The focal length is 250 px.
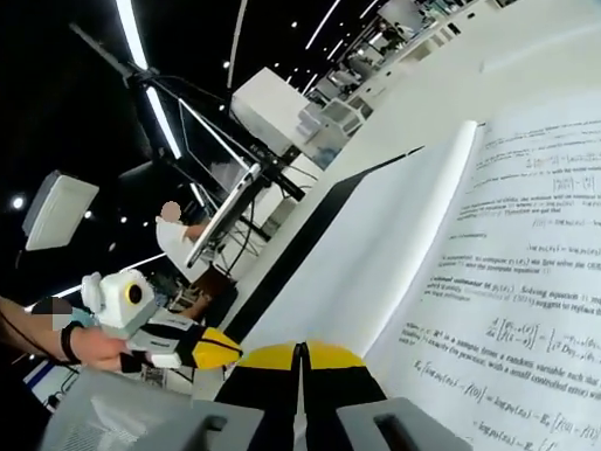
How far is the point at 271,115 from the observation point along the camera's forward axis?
13.616 feet

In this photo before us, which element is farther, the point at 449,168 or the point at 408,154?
the point at 408,154

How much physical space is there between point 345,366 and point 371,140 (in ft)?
1.450

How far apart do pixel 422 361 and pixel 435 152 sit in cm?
17.2

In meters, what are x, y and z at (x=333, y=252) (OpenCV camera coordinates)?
(0.031, 0.026, 0.228)

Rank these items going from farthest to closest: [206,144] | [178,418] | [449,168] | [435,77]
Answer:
[206,144]
[435,77]
[449,168]
[178,418]

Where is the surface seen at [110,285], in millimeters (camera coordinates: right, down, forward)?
(-206, 63, 203)

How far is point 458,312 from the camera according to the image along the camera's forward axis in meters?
0.075

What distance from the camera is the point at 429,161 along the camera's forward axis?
18.1 cm

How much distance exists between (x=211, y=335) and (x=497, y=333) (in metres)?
0.259

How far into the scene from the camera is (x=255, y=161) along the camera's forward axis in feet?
1.714

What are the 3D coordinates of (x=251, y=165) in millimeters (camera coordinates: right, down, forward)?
(-104, -131, 517)

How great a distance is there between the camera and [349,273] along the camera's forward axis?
0.175 meters

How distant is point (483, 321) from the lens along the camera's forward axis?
63 millimetres

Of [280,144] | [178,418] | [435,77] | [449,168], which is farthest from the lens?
[280,144]

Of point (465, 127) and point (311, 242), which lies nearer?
point (465, 127)

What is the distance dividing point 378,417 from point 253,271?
44.8 cm

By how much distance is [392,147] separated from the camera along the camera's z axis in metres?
0.312

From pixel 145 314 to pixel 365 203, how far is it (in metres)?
0.282

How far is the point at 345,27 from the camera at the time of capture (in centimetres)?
409.5

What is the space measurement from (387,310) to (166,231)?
7.704ft

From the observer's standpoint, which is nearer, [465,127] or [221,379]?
[465,127]

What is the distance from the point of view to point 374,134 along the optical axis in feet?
1.487
